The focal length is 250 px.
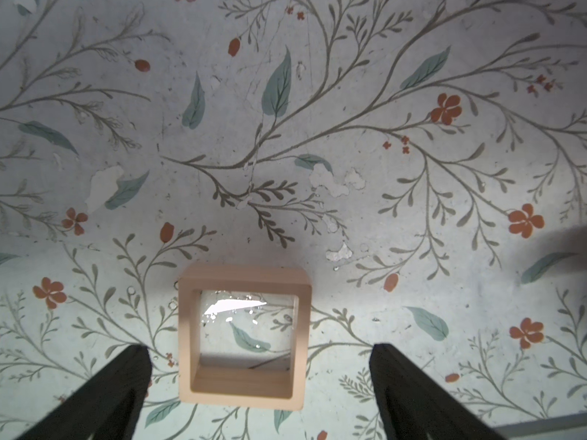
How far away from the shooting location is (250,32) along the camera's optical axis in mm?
125

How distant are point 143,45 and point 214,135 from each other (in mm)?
57

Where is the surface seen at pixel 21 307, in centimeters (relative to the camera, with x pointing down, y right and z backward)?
(5.1, -16.9, -13.4)

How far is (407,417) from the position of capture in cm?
6.9

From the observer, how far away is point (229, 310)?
14.4cm

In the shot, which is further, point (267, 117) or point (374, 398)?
point (374, 398)

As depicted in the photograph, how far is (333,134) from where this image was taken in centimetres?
13.6

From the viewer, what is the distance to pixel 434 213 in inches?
5.78

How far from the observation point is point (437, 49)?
5.31 inches

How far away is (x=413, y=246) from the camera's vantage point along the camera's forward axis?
149mm

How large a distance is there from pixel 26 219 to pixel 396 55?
22.5cm

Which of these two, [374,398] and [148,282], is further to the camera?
[374,398]

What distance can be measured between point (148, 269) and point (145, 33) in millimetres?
121

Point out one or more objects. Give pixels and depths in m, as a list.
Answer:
- floral mat [313,114]: 0.134 m
- wood box [242,337]: 0.147 m

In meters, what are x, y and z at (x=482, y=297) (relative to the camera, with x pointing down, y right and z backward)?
(0.042, 0.108, -0.156)

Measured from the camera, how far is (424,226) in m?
0.147

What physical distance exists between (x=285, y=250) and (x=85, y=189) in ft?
0.391
